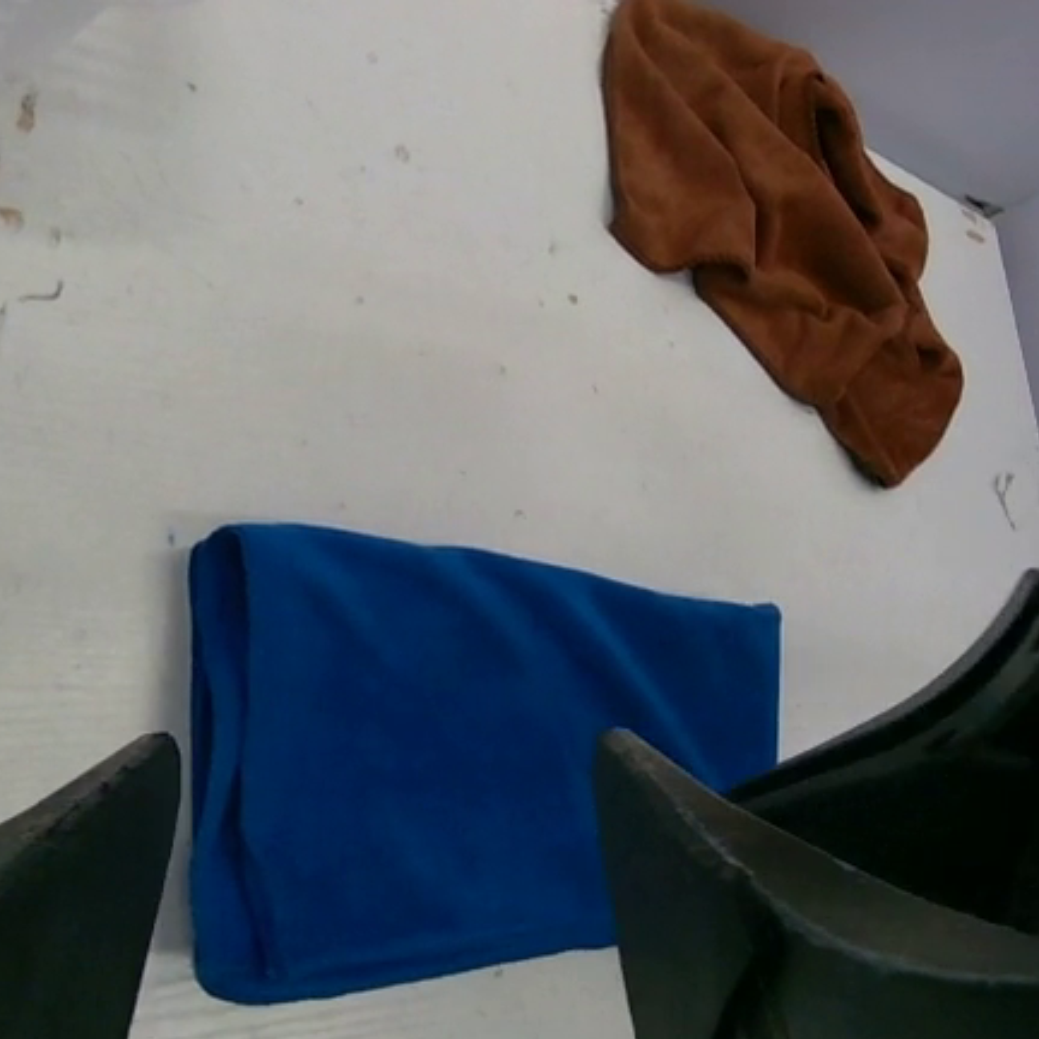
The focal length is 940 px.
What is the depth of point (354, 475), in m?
0.367
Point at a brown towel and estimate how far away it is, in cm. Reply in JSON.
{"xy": [746, 181], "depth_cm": 54.1}
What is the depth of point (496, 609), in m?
0.369
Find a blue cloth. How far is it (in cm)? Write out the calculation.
Position in the image: (405, 703)
Edges: (484, 551), (484, 965)
Apparent size = 965 - 551 = 414 px
Actual size ≈ 15.7 cm
Depth = focal length × actual size / apparent size = 940 × 15.7 / 414 = 35.6 cm
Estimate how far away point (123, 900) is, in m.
0.117
